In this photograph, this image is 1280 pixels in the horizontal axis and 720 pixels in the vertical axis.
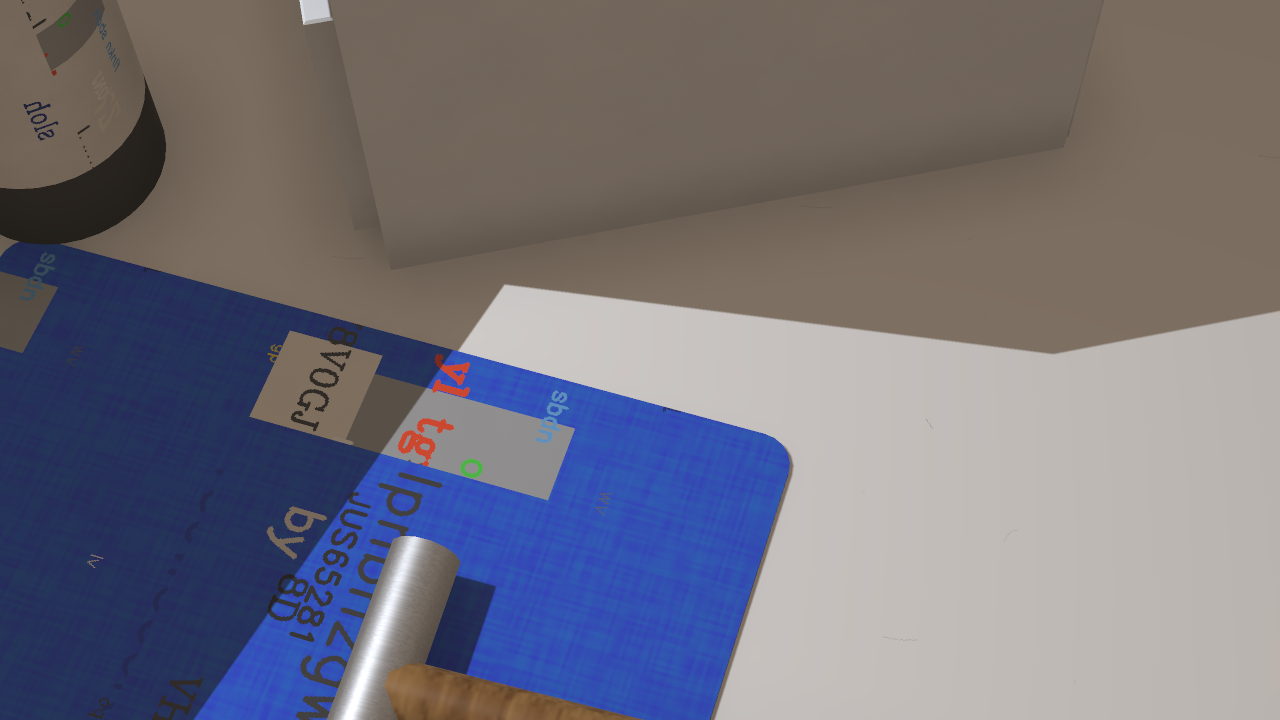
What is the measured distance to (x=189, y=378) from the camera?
826 mm

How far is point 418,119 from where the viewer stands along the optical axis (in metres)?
0.771

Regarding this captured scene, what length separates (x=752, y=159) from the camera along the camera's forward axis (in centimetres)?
83.7

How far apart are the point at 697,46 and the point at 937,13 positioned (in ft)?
0.304

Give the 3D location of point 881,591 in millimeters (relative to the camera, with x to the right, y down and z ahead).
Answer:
(90, 87, 775)

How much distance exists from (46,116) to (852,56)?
309 mm

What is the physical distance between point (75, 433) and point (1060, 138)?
1.378 feet

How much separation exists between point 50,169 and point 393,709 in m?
0.261

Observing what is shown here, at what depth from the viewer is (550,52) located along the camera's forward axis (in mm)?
754

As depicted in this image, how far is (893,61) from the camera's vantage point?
801 mm

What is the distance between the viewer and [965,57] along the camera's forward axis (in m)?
0.808

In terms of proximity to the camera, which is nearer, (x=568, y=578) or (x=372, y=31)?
(x=372, y=31)

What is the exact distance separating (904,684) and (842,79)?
23.3 cm

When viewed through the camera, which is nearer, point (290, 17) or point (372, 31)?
point (372, 31)

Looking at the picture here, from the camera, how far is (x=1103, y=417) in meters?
0.810

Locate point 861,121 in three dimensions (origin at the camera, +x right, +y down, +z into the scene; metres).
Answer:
(0.089, -0.095, 0.830)

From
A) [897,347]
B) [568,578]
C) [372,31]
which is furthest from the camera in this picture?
[897,347]

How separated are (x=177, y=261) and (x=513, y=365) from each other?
5.89 inches

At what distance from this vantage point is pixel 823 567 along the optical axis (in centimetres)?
78.0

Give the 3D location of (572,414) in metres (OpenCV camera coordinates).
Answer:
(-0.026, 0.021, 0.814)

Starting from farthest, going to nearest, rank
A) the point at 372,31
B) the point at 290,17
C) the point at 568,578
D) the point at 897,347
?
the point at 290,17, the point at 897,347, the point at 568,578, the point at 372,31

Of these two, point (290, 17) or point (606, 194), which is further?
point (290, 17)

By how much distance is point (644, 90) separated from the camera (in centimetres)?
78.4
